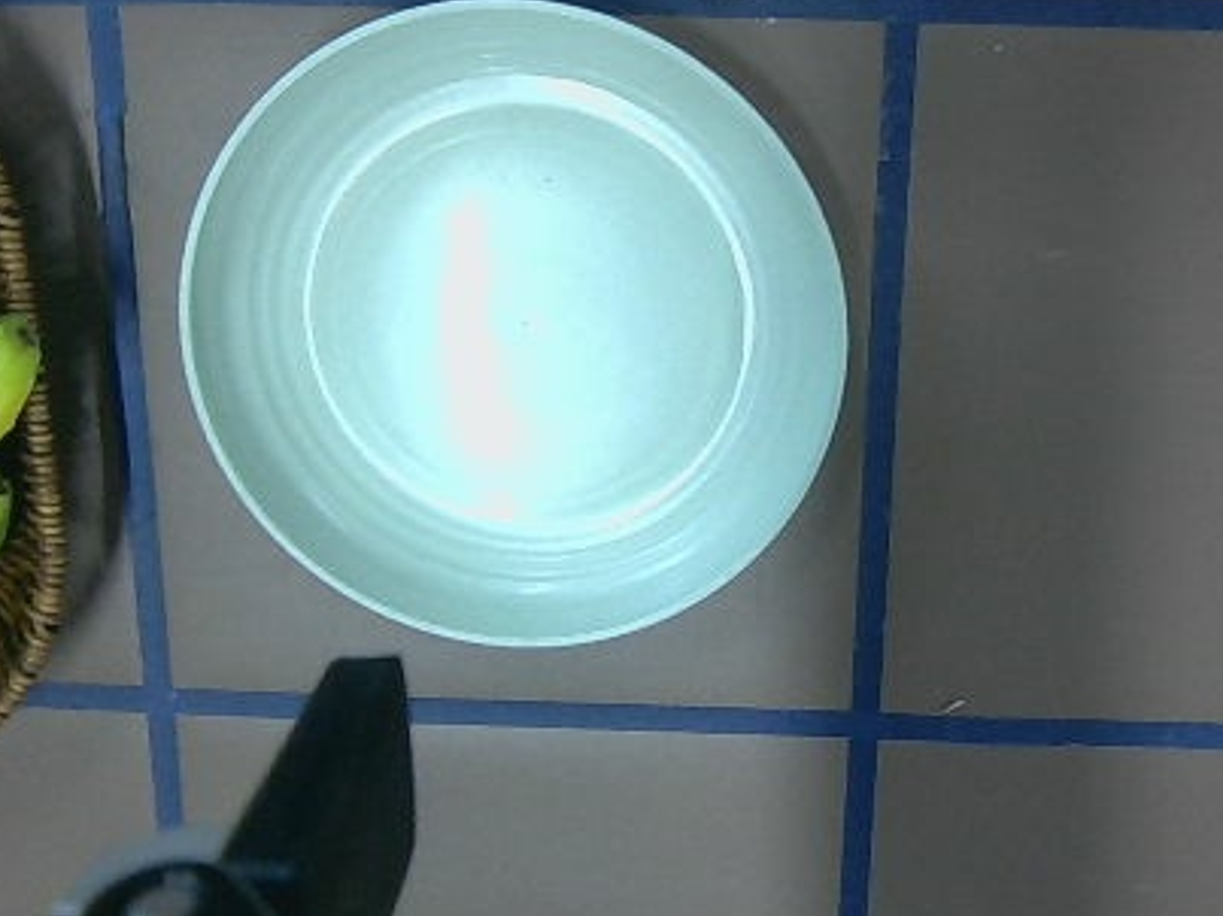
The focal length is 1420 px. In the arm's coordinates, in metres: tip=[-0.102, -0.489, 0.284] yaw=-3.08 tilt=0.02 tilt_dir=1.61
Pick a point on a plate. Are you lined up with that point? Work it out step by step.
Plate: pixel (514, 316)
Spot straight below the gripper: (790, 266)
Error right in the picture ~ -0.085 m
Error up in the picture ~ -0.016 m
Picture right, in the arm's axes = (cos(yaw), sin(yaw)) = (cos(-3.08), sin(-3.08)) = (-0.998, -0.062)
Picture up, in the arm's axes = (-sin(yaw), cos(yaw)) = (0.062, -0.998)
Move = error right * picture right + error up * picture up = -0.085 * (-0.998, -0.062) + (-0.016) * (0.062, -0.998) = (0.084, 0.021) m
Goal = tip + move = (-0.102, -0.489) + (0.084, 0.021) = (-0.018, -0.468) m
Length of the move = sqrt(0.084**2 + 0.021**2) = 0.087 m
Lined up (within 0.02 m)? 0.087 >= 0.02, so no
